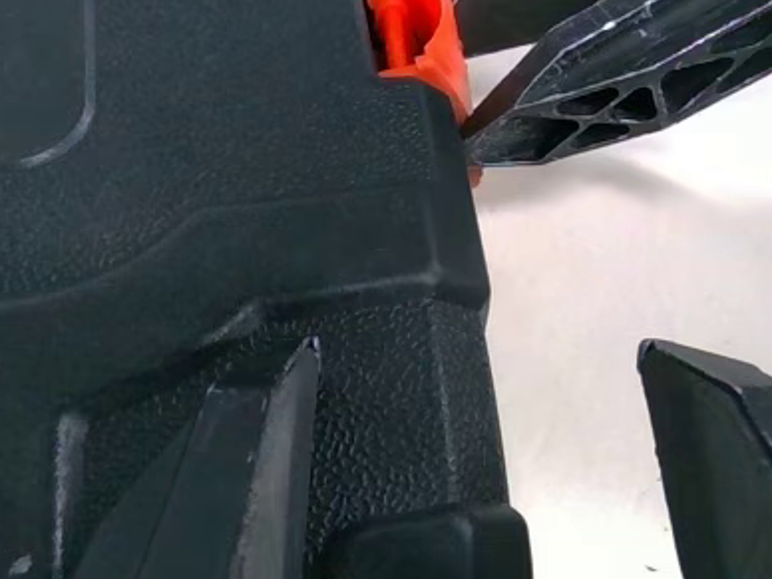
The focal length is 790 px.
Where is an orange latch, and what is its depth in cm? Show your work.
Position in the image: (410, 6)
Endpoints: (384, 54), (458, 37)
Apparent span = sqrt((458 - 384)^2 + (54 - 37)^2) = 76 px
Actual span ≈ 1.4 cm
Distance = focal length * actual span / apparent span = 790 * 1.4 / 76 = 14.6 cm
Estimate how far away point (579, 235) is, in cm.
17.3
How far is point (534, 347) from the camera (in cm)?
16.1
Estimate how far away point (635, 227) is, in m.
0.17
